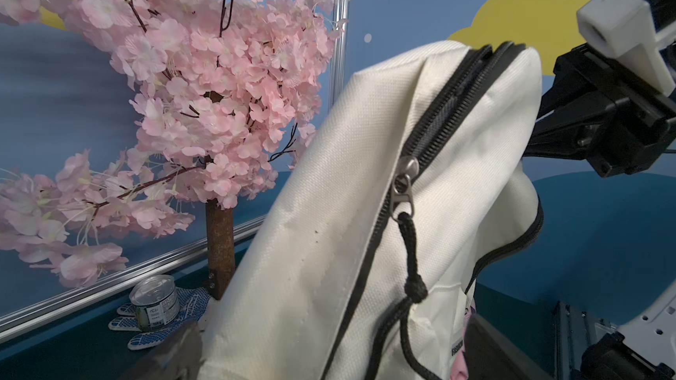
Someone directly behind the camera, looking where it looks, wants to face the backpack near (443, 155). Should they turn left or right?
right
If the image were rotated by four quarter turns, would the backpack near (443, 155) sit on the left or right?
right
